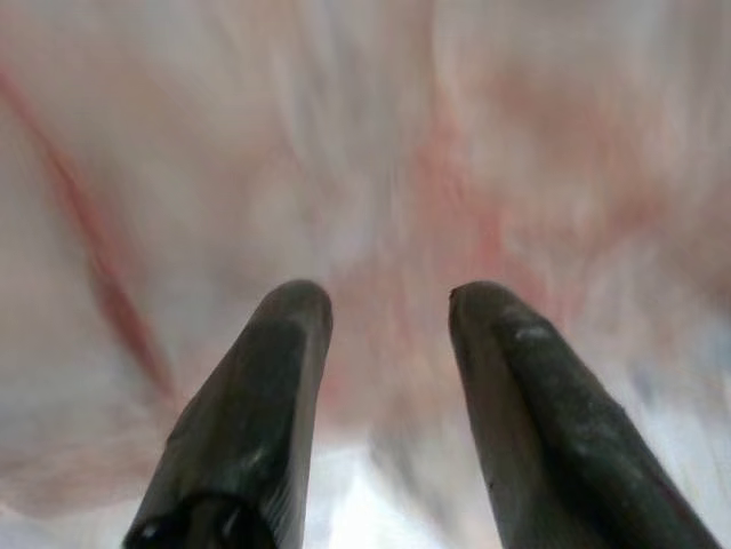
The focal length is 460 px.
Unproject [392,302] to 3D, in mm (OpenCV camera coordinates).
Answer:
(20, 26, 326)

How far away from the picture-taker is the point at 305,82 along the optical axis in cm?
16.9

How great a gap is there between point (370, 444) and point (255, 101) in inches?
23.03

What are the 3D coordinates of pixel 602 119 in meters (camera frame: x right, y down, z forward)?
(0.120, -0.074, 0.232)

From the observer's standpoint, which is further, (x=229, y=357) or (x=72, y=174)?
(x=72, y=174)

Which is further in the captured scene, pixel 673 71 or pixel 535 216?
pixel 535 216

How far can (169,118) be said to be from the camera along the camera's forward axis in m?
0.166

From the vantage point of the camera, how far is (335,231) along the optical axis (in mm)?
244

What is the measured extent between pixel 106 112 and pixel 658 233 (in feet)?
1.265

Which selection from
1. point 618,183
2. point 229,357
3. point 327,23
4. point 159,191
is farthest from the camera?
point 618,183

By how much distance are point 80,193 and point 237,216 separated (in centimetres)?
6.3

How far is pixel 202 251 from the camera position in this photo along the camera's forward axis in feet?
0.743

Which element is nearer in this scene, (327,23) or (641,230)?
(327,23)

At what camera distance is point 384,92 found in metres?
0.182

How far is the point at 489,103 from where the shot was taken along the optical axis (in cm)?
20.2

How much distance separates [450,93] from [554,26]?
0.046 metres

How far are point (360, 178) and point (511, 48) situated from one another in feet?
0.272

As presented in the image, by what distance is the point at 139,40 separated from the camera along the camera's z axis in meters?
0.142

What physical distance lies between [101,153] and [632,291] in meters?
0.473

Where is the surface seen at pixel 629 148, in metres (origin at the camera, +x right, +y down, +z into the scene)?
(0.150, -0.066, 0.259)

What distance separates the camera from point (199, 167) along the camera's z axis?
0.612 ft

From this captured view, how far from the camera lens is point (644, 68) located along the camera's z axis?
21.1 cm

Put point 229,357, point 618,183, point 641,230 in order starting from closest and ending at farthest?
point 229,357
point 618,183
point 641,230
